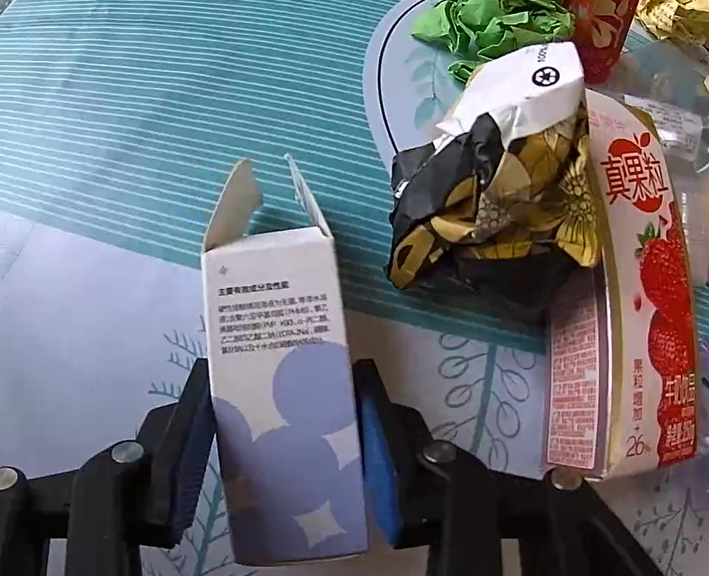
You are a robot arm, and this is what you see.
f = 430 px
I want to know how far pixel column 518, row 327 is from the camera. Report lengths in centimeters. Its depth is about 15.0 cm.
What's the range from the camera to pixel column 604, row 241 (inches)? Approximately 4.5 in.
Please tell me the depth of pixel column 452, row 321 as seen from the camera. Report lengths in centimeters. 14.7 cm.
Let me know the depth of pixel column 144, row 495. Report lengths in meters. Maybe 0.064 m.
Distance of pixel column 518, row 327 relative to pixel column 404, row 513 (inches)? It's about 3.9 in.
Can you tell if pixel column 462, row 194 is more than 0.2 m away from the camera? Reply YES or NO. NO
